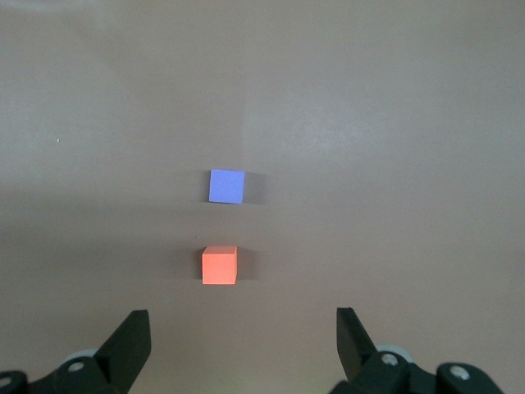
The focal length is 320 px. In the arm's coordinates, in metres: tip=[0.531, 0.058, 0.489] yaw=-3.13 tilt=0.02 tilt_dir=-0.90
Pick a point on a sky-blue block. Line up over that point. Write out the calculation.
Sky-blue block: pixel (226, 182)
Where the gripper would land: (259, 202)
Error right in the image ≈ -0.060 m
Error up in the image ≈ 0.046 m
Image right, in the arm's axes = (cos(yaw), sin(yaw)) = (cos(-3.13), sin(-3.13)) = (-1.000, -0.012)
Image up, in the arm's axes = (-sin(yaw), cos(yaw)) = (0.012, -1.000)
Move = error right * image right + error up * image up = -0.060 * (-1.000, -0.012) + 0.046 * (0.012, -1.000) = (0.061, -0.045) m
Target = tip + move = (0.531, 0.058) + (0.061, -0.045) = (0.592, 0.013) m
Length of the move = sqrt(0.061^2 + (-0.045)^2) = 0.076 m
Lined up to begin with (within 0.02 m)? 0.076 >= 0.02, so no
